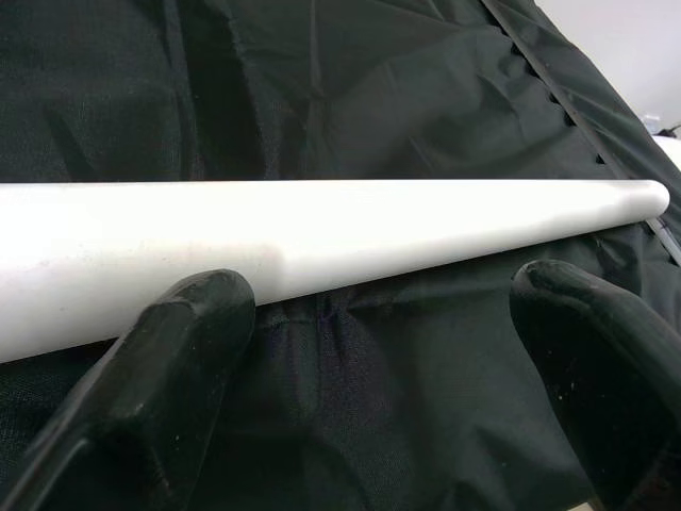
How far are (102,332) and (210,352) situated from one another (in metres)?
0.041

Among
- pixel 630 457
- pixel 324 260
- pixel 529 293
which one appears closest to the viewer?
pixel 630 457

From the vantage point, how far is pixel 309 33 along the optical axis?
239 mm

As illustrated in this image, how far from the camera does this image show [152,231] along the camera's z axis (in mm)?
101

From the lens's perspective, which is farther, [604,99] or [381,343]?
[604,99]

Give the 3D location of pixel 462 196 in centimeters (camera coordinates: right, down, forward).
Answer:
(4.4, -2.1, 15.9)

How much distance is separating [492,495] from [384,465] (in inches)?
1.75

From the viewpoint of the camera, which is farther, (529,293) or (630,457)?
(529,293)

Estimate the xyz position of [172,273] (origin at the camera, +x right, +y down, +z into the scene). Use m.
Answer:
(-0.041, 0.005, 0.103)

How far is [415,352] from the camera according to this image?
0.164 metres

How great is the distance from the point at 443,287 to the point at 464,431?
0.056 meters

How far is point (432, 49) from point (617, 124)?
174 mm

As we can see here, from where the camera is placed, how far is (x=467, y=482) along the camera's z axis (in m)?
0.151

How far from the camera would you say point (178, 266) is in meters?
0.104

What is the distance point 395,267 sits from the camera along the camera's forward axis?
0.146 metres

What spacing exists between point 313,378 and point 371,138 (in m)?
0.124

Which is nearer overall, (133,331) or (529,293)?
(133,331)

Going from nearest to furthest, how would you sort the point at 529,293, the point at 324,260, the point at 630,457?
the point at 630,457 < the point at 529,293 < the point at 324,260

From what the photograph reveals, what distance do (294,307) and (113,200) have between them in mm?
68

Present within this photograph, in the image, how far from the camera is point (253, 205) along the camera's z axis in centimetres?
11.8

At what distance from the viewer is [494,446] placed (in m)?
0.161

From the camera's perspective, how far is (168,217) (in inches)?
4.11

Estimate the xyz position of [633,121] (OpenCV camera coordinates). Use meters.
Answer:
(0.243, -0.111, 0.359)
